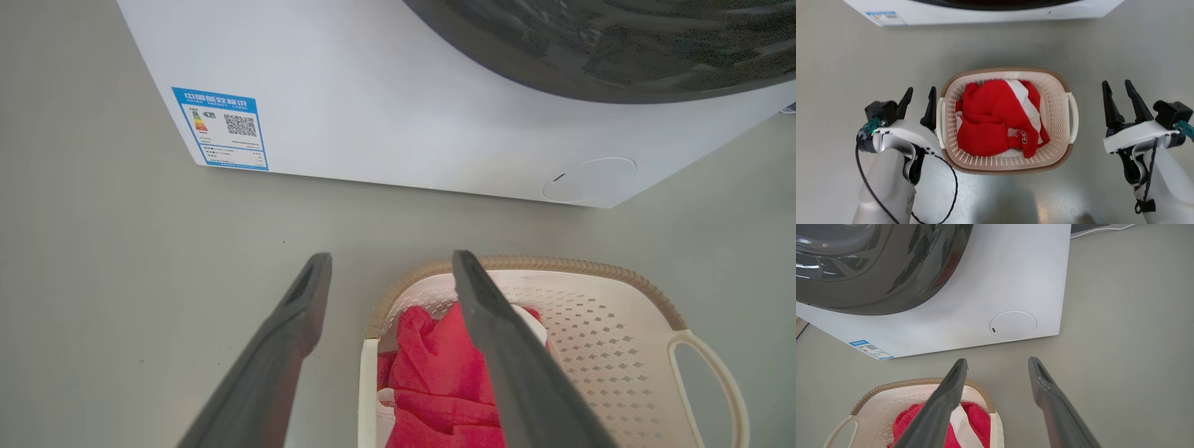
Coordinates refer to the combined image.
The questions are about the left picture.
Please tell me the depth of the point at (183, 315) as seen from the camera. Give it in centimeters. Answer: Around 29.6 cm.
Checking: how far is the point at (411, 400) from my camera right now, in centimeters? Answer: The point at (411, 400) sits about 24.5 cm away.
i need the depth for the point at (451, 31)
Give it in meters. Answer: Looks like 0.180 m.
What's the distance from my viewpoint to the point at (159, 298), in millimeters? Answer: Its depth is about 297 mm.
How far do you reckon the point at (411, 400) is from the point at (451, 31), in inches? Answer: Just about 10.7 in.
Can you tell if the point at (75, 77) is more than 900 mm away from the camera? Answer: No.
